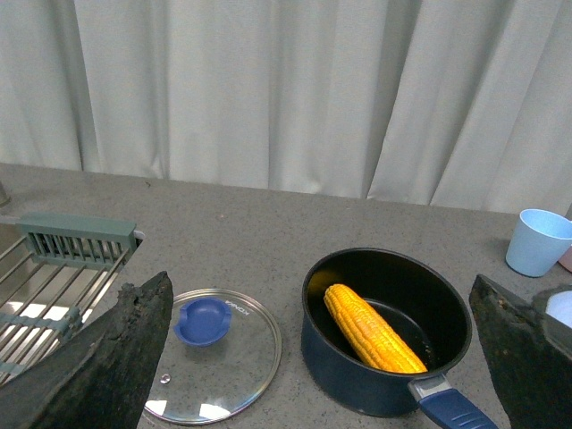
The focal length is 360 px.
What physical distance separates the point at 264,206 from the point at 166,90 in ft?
0.89

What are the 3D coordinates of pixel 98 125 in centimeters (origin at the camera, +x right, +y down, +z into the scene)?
(-34.9, -17.7, 66.3)

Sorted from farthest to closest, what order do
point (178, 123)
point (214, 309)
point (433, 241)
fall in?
1. point (178, 123)
2. point (433, 241)
3. point (214, 309)

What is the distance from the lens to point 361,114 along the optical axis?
0.60 metres

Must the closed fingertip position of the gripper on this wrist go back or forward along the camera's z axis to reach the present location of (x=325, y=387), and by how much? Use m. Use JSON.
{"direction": "forward", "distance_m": 0.256}

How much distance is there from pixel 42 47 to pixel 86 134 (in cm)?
16.3

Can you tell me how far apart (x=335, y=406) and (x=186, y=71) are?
54.6cm

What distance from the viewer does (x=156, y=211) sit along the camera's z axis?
62.7 centimetres

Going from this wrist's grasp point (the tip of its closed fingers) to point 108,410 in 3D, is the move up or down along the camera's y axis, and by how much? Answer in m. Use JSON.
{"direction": "down", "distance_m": 0.019}

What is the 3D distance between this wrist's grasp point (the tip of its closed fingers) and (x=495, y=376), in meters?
0.05

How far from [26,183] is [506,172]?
914 millimetres

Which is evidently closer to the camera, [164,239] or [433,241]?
[164,239]

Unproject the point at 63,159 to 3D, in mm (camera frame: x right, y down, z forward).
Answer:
(-458, -125, 728)

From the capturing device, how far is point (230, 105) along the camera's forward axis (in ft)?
2.03

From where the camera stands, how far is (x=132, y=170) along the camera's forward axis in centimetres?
72.0

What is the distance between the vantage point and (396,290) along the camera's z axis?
1.448ft

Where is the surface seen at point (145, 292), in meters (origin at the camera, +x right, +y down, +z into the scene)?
(-0.034, 0.017, 0.085)

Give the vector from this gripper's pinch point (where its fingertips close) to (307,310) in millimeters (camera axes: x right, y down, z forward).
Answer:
(11, 70, 247)

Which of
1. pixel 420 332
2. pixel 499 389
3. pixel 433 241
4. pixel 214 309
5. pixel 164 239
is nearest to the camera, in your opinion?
pixel 499 389

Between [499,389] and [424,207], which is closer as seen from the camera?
[499,389]

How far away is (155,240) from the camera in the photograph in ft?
1.84

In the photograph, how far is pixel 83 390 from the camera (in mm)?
63

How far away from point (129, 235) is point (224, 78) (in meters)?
0.30

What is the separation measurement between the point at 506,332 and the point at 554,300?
1.636 feet

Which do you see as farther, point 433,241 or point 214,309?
point 433,241

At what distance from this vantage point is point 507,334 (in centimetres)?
8.4

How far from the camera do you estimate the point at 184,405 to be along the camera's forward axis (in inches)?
13.55
